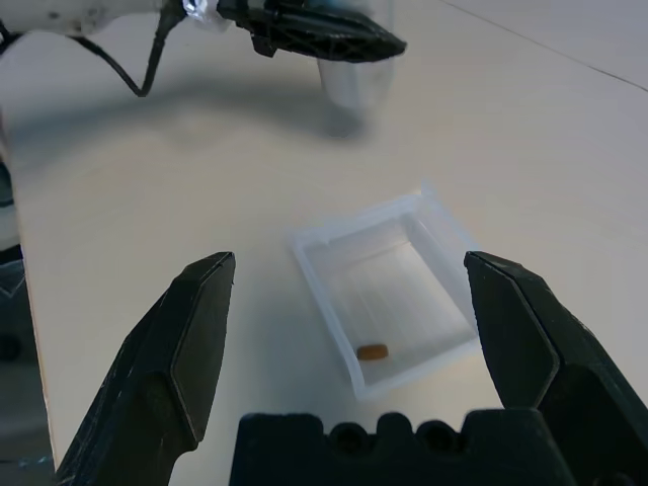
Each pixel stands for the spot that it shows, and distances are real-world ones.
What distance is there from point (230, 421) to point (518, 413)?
19.5 cm

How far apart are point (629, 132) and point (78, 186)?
0.52 m

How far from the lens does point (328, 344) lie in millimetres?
250

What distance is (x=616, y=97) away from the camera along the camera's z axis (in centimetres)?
40.6

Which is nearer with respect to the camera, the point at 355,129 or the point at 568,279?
the point at 568,279

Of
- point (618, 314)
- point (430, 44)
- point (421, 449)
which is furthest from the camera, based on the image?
point (430, 44)

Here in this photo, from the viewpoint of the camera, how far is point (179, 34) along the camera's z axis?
58.6 centimetres

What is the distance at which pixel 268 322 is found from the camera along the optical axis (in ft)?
0.86

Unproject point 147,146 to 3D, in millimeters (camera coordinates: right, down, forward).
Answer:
(-173, -99, 403)

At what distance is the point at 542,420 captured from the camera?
0.06 metres

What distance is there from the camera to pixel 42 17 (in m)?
0.30

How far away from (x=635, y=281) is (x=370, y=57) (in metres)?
0.24

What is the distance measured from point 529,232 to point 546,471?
0.27m

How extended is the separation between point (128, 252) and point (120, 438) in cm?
27.0

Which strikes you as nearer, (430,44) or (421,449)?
(421,449)

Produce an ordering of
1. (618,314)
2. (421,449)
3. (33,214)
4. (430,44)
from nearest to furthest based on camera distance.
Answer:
(421,449)
(618,314)
(33,214)
(430,44)

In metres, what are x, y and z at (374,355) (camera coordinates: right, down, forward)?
(0.034, 0.068, 0.242)

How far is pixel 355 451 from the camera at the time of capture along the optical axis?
6.2 centimetres

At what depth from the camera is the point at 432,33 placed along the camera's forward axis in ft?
1.75

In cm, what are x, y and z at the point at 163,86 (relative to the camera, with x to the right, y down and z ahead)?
(-18.8, -19.2, 48.2)

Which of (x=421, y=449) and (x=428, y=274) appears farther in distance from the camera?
(x=428, y=274)

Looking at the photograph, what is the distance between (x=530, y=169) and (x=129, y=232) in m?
0.34

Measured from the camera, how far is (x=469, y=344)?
24.0 centimetres
